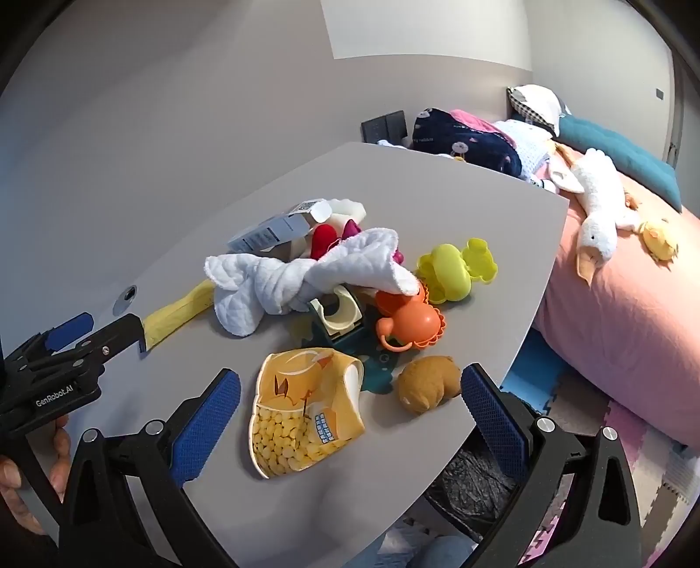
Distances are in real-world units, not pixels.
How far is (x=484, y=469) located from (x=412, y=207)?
74.0 cm

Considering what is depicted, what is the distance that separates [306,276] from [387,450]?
14.9 centimetres

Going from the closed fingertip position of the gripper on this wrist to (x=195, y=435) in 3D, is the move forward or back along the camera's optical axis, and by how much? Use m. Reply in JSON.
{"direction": "back", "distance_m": 0.061}

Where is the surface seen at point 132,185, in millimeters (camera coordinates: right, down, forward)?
(-340, -170, 290)

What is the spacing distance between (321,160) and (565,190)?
35.96 inches

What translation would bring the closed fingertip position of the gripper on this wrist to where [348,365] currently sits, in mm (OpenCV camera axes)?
(-2, 6, 25)

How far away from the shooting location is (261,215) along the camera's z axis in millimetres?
395

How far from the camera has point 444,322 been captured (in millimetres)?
195

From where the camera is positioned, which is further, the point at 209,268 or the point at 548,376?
the point at 548,376

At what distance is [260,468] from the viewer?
0.475 ft

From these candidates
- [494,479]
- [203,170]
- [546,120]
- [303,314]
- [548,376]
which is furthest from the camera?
[546,120]

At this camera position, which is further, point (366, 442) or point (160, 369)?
point (160, 369)

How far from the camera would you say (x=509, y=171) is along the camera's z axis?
500 millimetres

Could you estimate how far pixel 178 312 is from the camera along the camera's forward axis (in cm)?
25.7

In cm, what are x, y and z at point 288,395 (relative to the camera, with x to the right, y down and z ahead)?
(-4.2, 7.0, 17.2)

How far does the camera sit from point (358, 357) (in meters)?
0.209

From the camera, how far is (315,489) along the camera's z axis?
0.146 m

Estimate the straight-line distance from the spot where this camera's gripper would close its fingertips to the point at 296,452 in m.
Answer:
0.066

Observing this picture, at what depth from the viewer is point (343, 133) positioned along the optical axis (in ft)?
1.787

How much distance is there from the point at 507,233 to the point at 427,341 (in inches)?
7.49

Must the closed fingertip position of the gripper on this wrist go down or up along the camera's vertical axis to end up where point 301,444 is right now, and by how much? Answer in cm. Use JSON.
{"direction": "down", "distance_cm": 5.2}

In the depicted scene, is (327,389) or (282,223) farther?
(282,223)

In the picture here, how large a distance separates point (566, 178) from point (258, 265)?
1085 mm

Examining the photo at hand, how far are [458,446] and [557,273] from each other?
28.72 inches

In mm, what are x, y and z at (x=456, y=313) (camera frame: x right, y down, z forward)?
(92, 17, 219)

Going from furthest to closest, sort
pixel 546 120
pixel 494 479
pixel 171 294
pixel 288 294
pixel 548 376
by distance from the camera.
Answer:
pixel 546 120 → pixel 548 376 → pixel 494 479 → pixel 171 294 → pixel 288 294

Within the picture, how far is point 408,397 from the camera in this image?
0.158 metres
